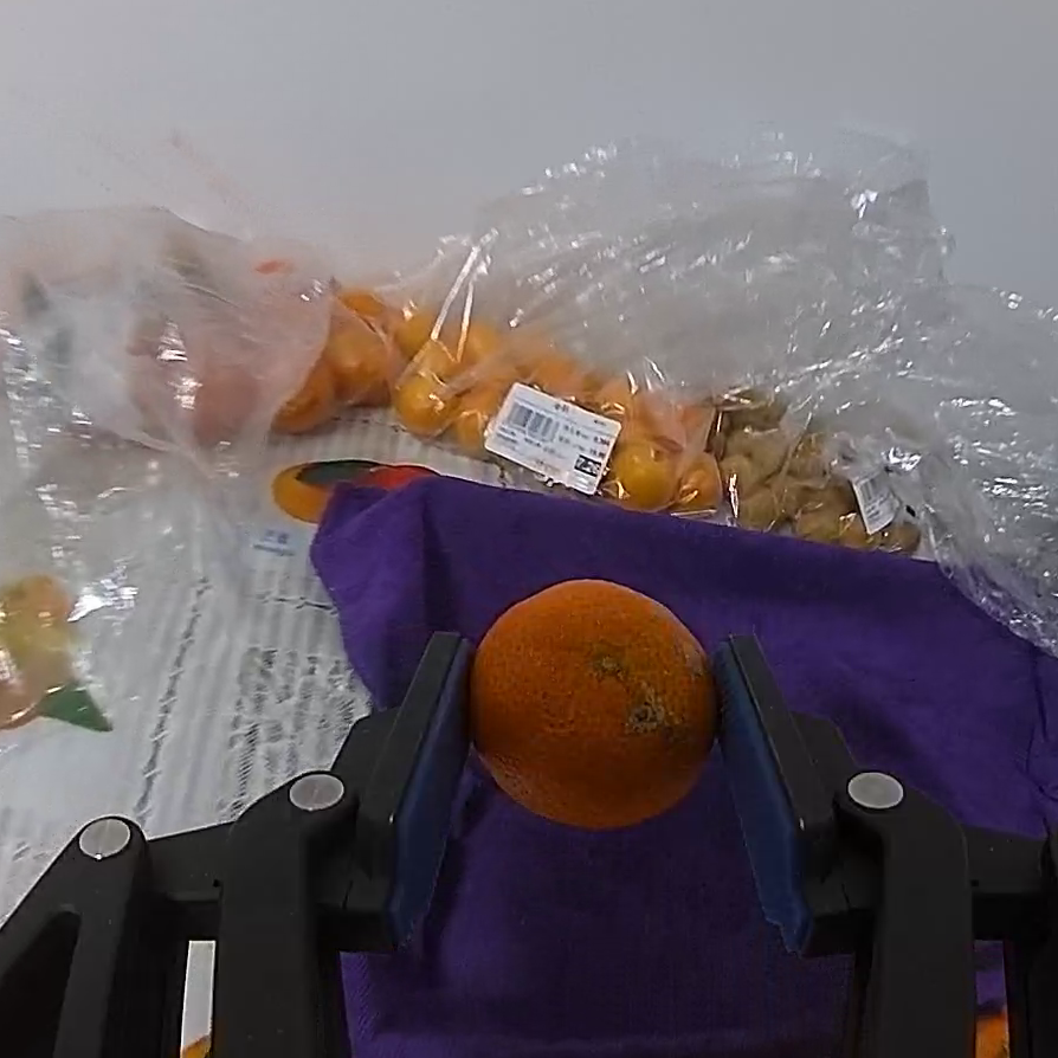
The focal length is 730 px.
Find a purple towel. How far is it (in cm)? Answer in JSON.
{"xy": [575, 968], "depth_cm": 18.2}
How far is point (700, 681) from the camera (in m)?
0.11
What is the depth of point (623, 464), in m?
0.34
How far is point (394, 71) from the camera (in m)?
0.33
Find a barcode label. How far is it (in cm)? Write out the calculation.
Location: (555, 439)
Edges: (495, 415), (607, 461)
Size in pixels = sqrt((607 - 495)^2 + (461 - 415)^2) = 121 px
Real size: about 5.7 cm
Distance = focal length * real size / size in pixels = 730 * 5.7 / 121 = 34.4 cm
